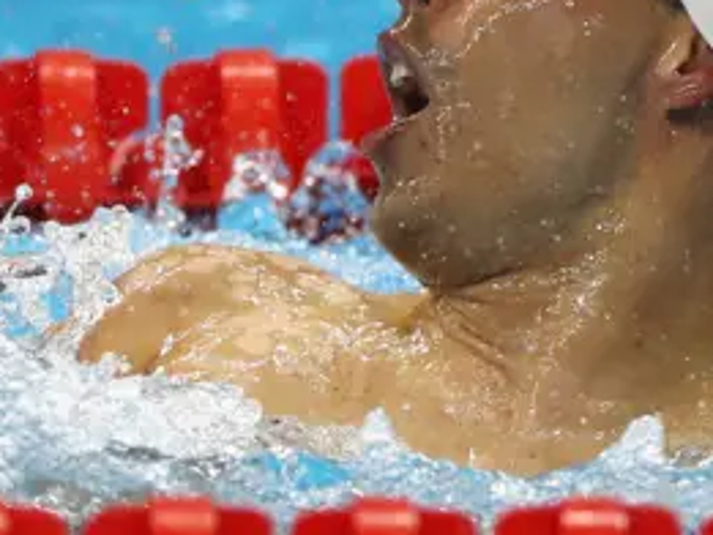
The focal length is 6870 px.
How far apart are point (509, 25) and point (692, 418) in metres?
0.38

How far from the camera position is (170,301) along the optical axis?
6.39 meters

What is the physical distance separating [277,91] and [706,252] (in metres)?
2.90

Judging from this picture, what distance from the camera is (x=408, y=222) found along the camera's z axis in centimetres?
582

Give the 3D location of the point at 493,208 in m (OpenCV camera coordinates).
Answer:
(0.12, -0.05, 5.83)

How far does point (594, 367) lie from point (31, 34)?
4517 mm

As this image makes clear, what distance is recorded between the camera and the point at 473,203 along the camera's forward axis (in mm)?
5815

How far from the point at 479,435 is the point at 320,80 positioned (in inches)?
115

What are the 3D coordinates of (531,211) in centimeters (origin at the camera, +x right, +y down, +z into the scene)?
(15, -5, 585)

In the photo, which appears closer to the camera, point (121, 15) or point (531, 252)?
point (531, 252)

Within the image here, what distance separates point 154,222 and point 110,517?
2842mm

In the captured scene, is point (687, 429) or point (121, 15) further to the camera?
point (121, 15)

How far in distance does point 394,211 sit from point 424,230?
30mm

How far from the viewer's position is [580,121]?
582 cm

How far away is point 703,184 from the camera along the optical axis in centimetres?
589

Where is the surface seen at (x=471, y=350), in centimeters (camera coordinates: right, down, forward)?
(10, 7, 601)

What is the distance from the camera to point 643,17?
5.90 m

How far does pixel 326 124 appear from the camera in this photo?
343 inches

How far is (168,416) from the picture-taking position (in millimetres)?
6015

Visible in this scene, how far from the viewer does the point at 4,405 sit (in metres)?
6.12
